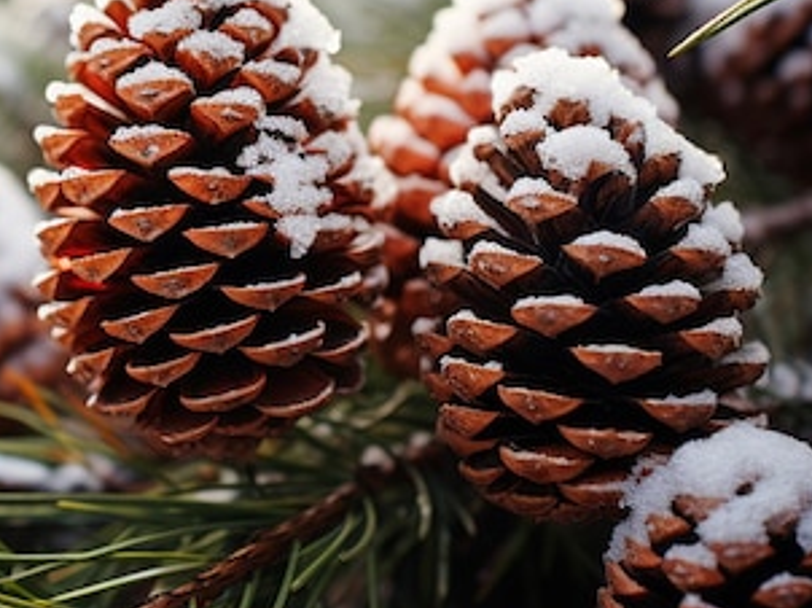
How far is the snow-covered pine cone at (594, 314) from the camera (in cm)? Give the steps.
Endpoints: (585, 56), (585, 518)
Real size ≈ 6.6 cm
Size in the image = 518 − 56 = 462 px
Focal length ≈ 1880 px
Depth = focal length × real size / size in the image = 1880 × 6.6 / 462 = 26.9 cm
